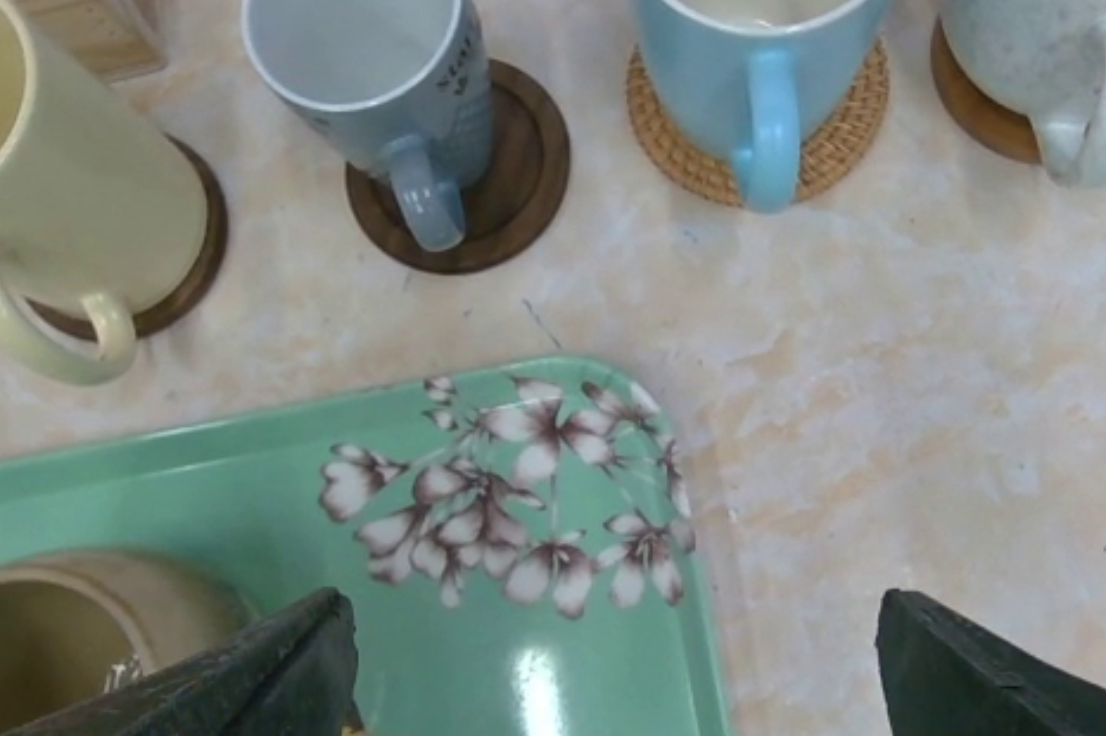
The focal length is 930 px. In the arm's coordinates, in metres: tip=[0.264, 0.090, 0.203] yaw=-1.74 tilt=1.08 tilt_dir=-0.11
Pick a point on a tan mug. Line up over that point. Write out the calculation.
Tan mug: pixel (29, 176)
Going straight down, the gripper lands at: (681, 652)
Offset right in the picture ≈ -0.192 m
Offset up in the picture ≈ 0.137 m
Picture right, in the arm's axes = (cos(yaw), sin(yaw)) = (cos(-1.74), sin(-1.74)) = (-0.168, -0.986)
Picture up, in the arm's axes = (-sin(yaw), cos(yaw)) = (0.986, -0.168)
Move = offset right × picture right + offset up × picture up = -0.192 × (-0.168, -0.986) + 0.137 × (0.986, -0.168) = (0.167, 0.166) m
New position = tip + move = (0.264, 0.090) + (0.167, 0.166) = (0.431, 0.256) m
Length of the move = √(0.167² + 0.166²) = 0.235 m
Lined up before moving (within 0.02 m)? 0.235 ≥ 0.02, so no
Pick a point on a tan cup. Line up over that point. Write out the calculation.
Tan cup: pixel (43, 632)
Going straight down, the gripper lands at: (681, 652)
Offset right in the picture ≈ -0.197 m
Offset up in the picture ≈ 0.003 m
Picture right, in the arm's axes = (cos(yaw), sin(yaw)) = (cos(-1.74), sin(-1.74)) = (-0.168, -0.986)
Picture up, in the arm's axes = (-sin(yaw), cos(yaw)) = (0.986, -0.168)
Move = offset right × picture right + offset up × picture up = -0.197 × (-0.168, -0.986) + 0.003 × (0.986, -0.168) = (0.036, 0.194) m
New position = tip + move = (0.264, 0.090) + (0.036, 0.194) = (0.300, 0.284) m
Length of the move = √(0.036² + 0.194²) = 0.197 m
Lined up before moving (within 0.02 m)? 0.197 ≥ 0.02, so no
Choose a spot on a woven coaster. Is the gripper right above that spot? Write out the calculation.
Woven coaster: pixel (829, 153)
Going straight down, the gripper lands at: (681, 652)
Offset right in the picture ≈ 0.056 m
Offset up in the picture ≈ 0.186 m
Picture right, in the arm's axes = (cos(yaw), sin(yaw)) = (cos(-1.74), sin(-1.74)) = (-0.168, -0.986)
Picture up, in the arm's axes = (-sin(yaw), cos(yaw)) = (0.986, -0.168)
Move = offset right × picture right + offset up × picture up = 0.056 × (-0.168, -0.986) + 0.186 × (0.986, -0.168) = (0.174, -0.086) m
New position = tip + move = (0.264, 0.090) + (0.174, -0.086) = (0.438, 0.004) m
Length of the move = √(0.174² + (-0.086)²) = 0.194 m
Lined up (within 0.02 m)? 0.194 ≥ 0.02, so no
